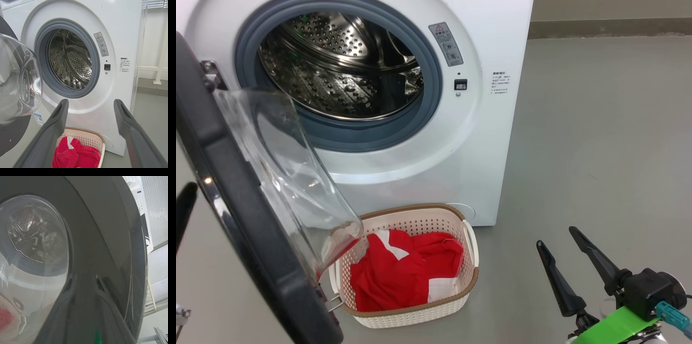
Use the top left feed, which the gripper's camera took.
is the basket located at (90, 136) behind the white railing located at (161, 59) depth-wise
(Y/N)
Answer: N
In terms of distance from the camera, does the surface at (159, 40) exceed the surface at (72, 144)? (Y/N)
Answer: Y
the surface at (58, 98) or the surface at (90, 157) nearer to camera
Reply in plain English.
Answer: It's the surface at (90, 157).
Answer this for the image: the surface at (42, 44) closer to the camera than the surface at (164, 31)? (Y/N)
Answer: Y
How much is the distance from the basket located at (90, 136) to the white railing located at (161, 59)? Reply in plain English.
Answer: Around 904 mm, point to point.
Say the depth of the surface at (65, 65). Reply in plain English.
Answer: Approximately 822 mm.
What is the Euclidean distance between the surface at (58, 98) and the surface at (164, 31)? Reply in plain English.
Answer: I'd say 1043 mm.
